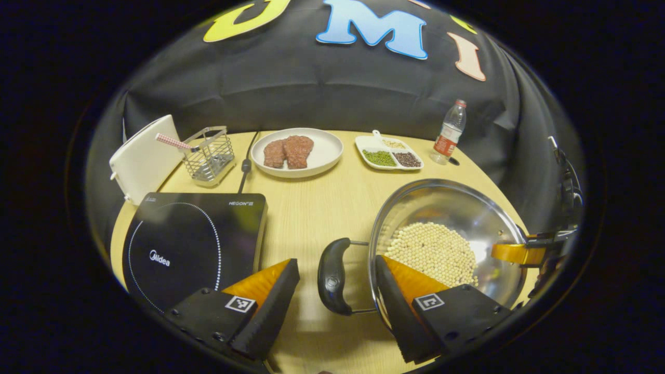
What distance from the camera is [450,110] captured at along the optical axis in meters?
0.33

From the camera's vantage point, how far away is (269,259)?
0.619 ft

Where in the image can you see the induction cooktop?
[191, 243]

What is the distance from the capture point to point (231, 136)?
0.46 metres

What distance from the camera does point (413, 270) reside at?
0.360ft

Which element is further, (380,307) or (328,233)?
(328,233)

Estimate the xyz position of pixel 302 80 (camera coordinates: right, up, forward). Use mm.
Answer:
(-84, 363, 377)

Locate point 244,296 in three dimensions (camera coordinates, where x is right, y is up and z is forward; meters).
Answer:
(-0.056, -0.078, 0.075)

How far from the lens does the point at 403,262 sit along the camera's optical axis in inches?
7.25

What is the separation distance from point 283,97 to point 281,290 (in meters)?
0.52

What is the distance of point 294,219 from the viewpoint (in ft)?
0.80

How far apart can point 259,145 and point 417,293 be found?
42.0 centimetres

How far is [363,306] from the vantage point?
0.15 m

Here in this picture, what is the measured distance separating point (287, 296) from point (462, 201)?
280 millimetres

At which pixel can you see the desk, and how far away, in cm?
(311, 208), 26.3 cm

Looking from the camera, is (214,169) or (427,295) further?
(214,169)

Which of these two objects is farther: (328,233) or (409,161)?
(409,161)

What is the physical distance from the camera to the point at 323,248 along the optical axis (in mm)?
212

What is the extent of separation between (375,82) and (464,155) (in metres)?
0.47
